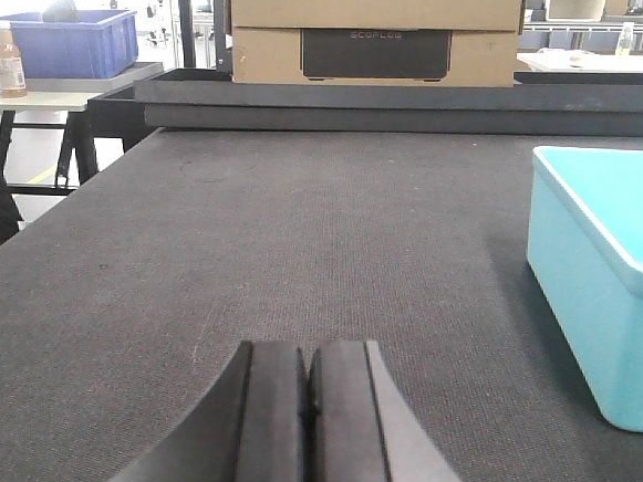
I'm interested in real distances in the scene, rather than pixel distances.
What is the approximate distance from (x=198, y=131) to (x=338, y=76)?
0.830 feet

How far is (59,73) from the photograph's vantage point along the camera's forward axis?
141.2 centimetres

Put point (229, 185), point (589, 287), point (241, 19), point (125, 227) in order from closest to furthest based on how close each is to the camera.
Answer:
point (589, 287)
point (125, 227)
point (229, 185)
point (241, 19)

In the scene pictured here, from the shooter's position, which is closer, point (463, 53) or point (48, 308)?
point (48, 308)

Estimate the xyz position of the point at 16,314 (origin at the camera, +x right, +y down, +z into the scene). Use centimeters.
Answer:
(-22.8, 5.5, 41.8)

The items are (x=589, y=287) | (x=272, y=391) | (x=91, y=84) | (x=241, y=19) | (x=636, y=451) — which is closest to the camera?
(x=272, y=391)

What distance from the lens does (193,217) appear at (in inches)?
23.73

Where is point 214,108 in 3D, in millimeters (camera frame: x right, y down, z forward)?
(-179, -222, 925)

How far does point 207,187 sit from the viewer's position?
69.2cm

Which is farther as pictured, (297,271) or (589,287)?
(297,271)

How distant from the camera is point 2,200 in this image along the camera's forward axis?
0.986 meters

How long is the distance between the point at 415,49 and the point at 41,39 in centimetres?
99.7

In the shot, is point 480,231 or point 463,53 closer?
point 480,231

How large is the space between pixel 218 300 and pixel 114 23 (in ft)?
4.216

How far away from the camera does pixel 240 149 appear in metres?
0.845

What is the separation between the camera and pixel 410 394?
1.151 ft

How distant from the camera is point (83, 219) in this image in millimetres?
593

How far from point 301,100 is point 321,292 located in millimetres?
532

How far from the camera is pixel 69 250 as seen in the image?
52.2 cm

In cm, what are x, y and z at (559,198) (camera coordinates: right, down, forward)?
(17.0, -3.1, 41.2)

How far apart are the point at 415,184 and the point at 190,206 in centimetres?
28.0

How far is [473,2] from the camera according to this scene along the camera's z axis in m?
0.888

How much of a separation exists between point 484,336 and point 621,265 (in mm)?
127
